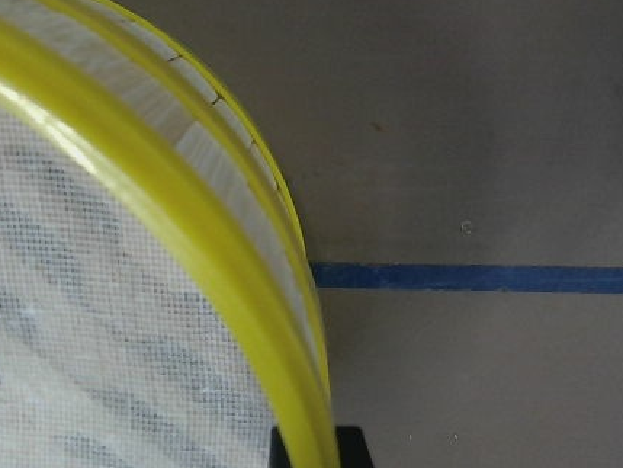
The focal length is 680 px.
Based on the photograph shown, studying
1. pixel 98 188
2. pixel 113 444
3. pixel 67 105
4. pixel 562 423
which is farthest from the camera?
pixel 562 423

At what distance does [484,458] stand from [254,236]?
19.1 centimetres

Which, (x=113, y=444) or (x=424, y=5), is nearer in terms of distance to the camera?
(x=113, y=444)

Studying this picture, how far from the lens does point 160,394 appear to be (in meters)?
0.164

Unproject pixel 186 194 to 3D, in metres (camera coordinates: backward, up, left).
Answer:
(-0.108, 0.006, 0.020)

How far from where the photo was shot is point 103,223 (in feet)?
0.491

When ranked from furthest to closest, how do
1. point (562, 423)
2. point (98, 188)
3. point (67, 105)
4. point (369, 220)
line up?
point (562, 423)
point (369, 220)
point (98, 188)
point (67, 105)

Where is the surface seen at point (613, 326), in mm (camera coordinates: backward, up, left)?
(-259, -34, -112)

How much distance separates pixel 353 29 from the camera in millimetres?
227

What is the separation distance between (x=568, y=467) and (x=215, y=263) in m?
0.221

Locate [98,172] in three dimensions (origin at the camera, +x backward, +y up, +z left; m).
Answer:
(-0.104, 0.010, 0.034)

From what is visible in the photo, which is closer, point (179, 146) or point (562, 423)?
point (179, 146)

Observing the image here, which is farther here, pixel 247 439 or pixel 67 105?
pixel 247 439

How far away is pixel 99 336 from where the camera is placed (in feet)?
0.532

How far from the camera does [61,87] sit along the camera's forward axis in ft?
0.331

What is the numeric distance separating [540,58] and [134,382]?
0.550 feet

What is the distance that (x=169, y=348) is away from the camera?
15.9 cm

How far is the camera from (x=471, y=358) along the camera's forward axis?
10.30 inches

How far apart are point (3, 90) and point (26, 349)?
0.087m

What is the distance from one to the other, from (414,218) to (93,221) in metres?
0.129

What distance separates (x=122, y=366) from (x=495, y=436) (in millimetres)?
167

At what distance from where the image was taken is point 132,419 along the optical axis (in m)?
0.167

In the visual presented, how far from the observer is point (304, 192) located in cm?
24.2
